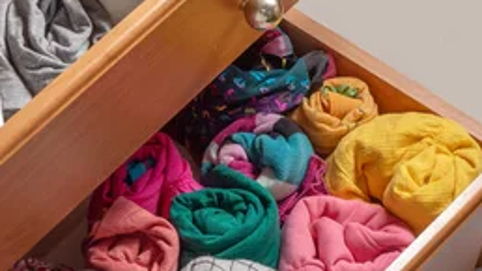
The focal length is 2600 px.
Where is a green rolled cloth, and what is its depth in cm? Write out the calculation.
Location: (228, 219)
Edge pixels: (172, 204), (279, 234)
Size in the image = √((279 − 172)² + (234 − 204)²) = 111 px
Real size ≈ 8.3 cm
Depth = focal length × real size ÷ size in the image = 2600 × 8.3 ÷ 111 = 194.4 cm
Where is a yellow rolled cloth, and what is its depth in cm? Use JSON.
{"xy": [406, 165], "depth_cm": 196.5}
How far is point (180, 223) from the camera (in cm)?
196.7
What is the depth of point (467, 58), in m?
2.182
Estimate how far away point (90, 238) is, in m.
1.962
